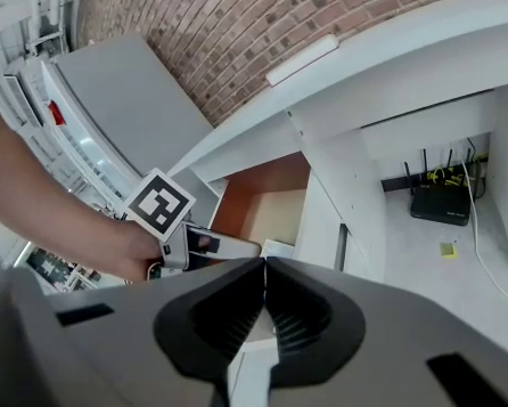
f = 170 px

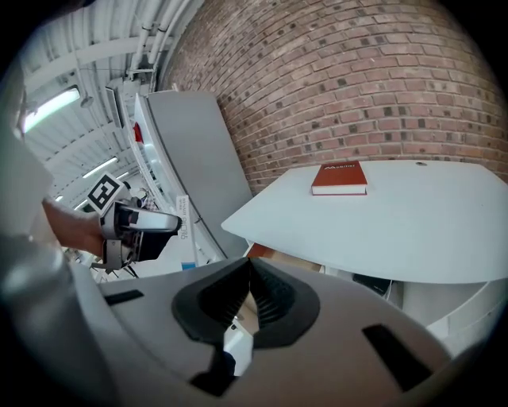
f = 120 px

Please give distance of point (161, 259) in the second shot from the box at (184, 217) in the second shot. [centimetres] 245.1 centimetres
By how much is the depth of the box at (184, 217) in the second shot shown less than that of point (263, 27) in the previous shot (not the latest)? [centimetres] 29.7 centimetres
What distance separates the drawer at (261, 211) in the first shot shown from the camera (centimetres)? 49.0 centimetres
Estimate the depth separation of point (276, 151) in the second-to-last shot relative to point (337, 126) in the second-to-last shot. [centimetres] 7.2 centimetres
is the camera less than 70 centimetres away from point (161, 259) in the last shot no
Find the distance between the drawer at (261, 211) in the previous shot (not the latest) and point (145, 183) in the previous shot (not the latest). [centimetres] 34.5 centimetres
